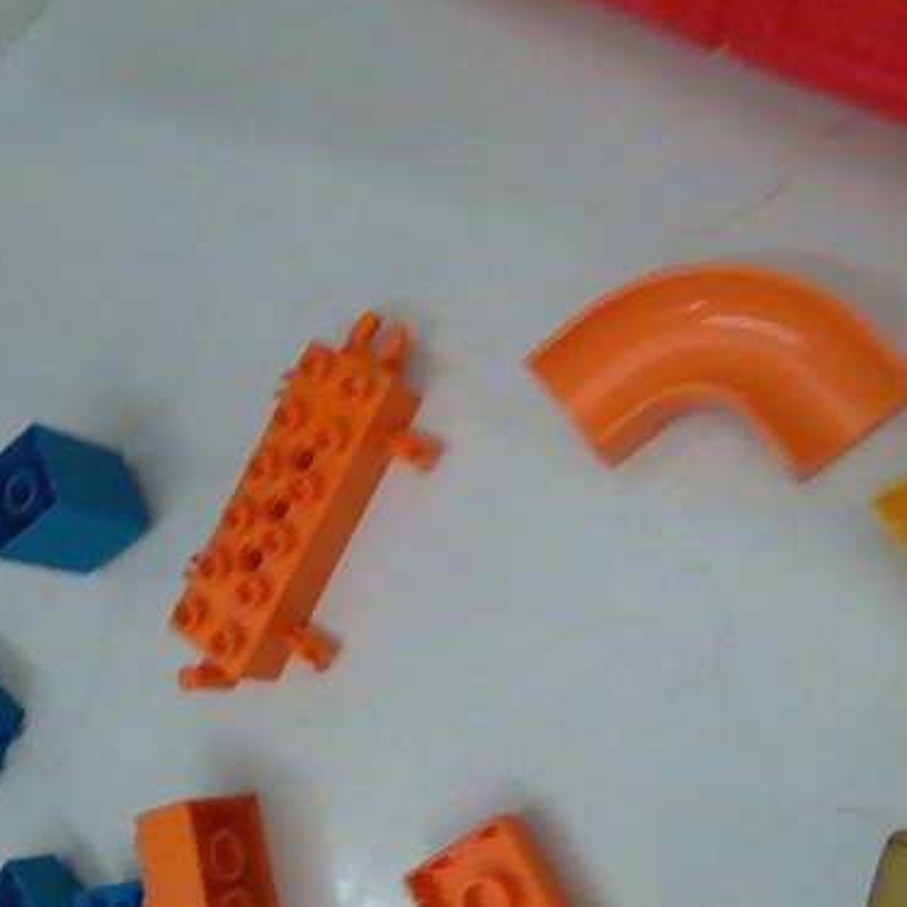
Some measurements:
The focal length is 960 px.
Does the hand show up to the right of the orange arch in the frame? -> No
If the gripper moves 30 cm forward, will its fingertips overshoot the orange arch? -> Yes
